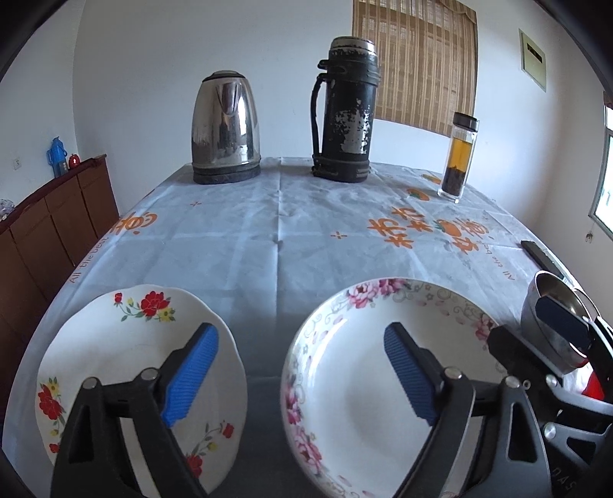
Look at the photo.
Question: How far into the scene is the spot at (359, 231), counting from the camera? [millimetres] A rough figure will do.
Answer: 306 mm

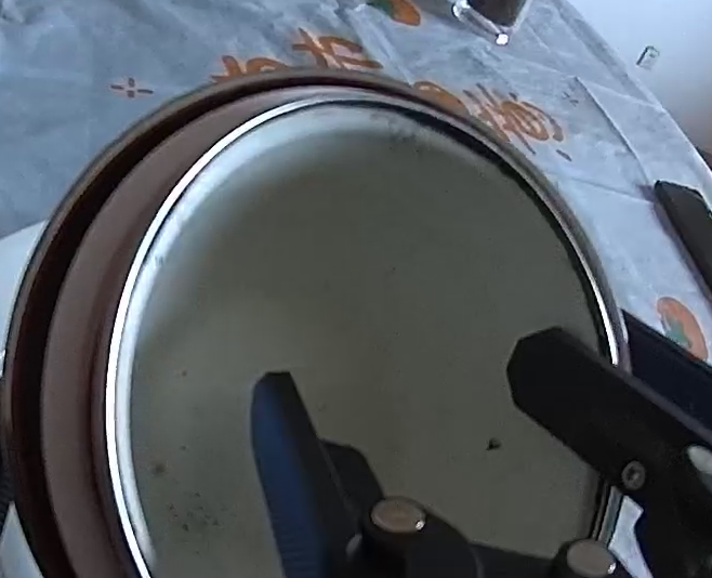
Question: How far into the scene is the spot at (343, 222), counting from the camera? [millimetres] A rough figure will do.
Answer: 137 mm

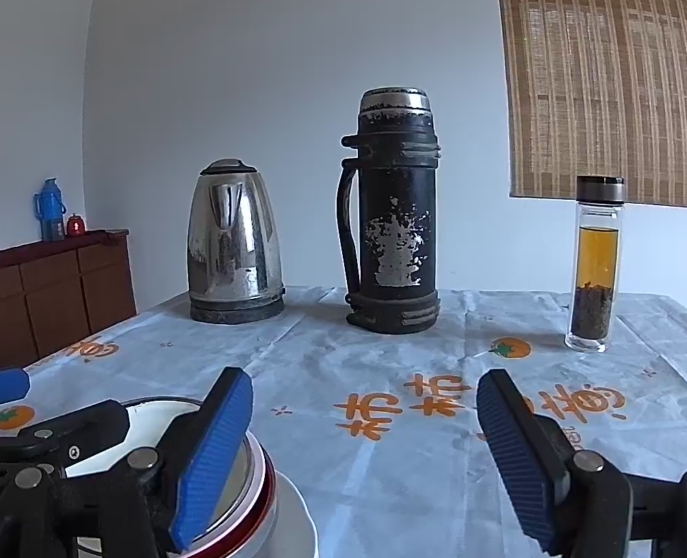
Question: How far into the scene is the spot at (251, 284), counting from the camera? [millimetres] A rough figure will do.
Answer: 640 mm

